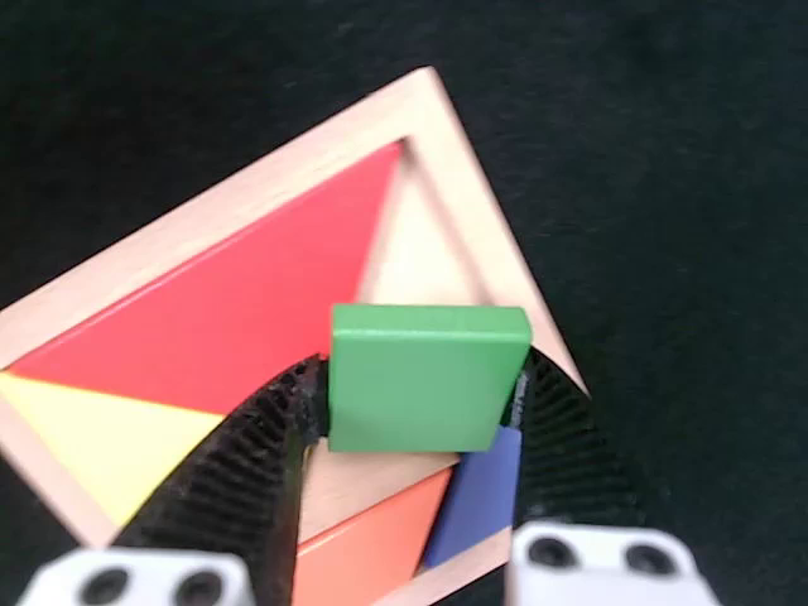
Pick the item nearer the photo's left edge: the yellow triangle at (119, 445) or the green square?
The yellow triangle
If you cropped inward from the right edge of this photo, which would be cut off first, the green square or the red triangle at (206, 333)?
The green square
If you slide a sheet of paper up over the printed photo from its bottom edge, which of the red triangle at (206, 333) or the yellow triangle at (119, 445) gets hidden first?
The yellow triangle
